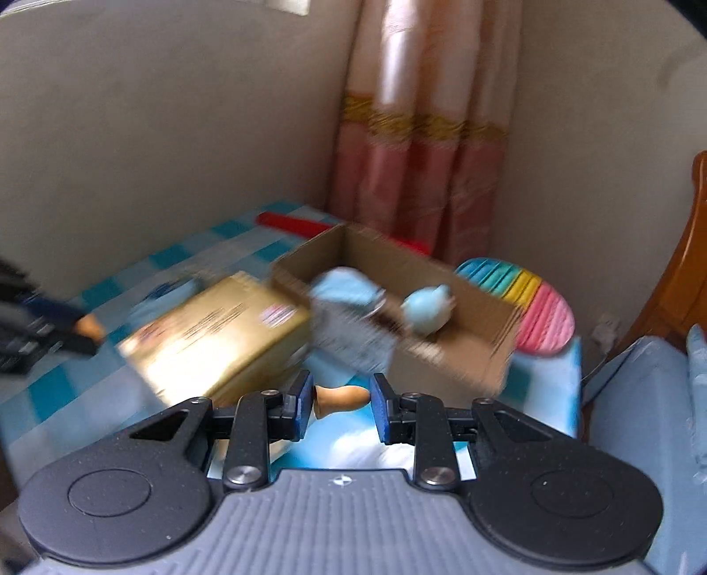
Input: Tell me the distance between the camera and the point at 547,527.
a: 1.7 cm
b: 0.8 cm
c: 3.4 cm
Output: c: 3.4 cm
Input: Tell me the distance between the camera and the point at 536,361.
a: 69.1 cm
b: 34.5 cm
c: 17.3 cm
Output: b: 34.5 cm
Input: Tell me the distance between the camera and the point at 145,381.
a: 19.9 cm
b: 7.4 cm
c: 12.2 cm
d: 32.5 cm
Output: a: 19.9 cm
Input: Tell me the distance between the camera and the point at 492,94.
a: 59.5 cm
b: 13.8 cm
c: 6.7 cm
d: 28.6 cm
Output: a: 59.5 cm
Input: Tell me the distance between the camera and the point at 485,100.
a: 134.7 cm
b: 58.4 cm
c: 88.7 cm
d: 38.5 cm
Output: b: 58.4 cm
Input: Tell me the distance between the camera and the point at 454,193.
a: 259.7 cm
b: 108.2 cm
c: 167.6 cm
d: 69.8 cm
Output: d: 69.8 cm
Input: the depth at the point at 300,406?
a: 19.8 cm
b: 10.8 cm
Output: b: 10.8 cm
